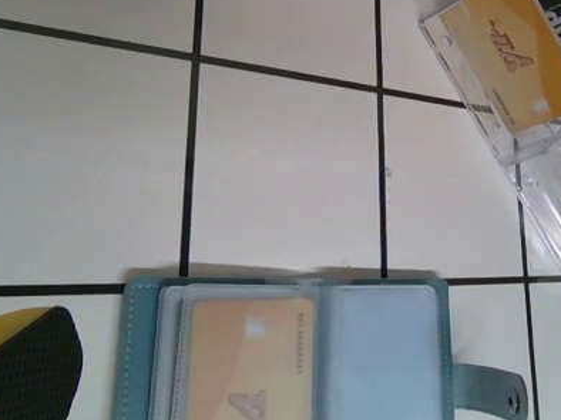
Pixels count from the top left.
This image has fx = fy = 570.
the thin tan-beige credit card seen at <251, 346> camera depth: 22.7 centimeters
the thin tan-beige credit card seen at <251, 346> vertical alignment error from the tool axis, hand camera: down by 10.7 centimeters
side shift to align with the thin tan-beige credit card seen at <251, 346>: left by 3.9 centimeters
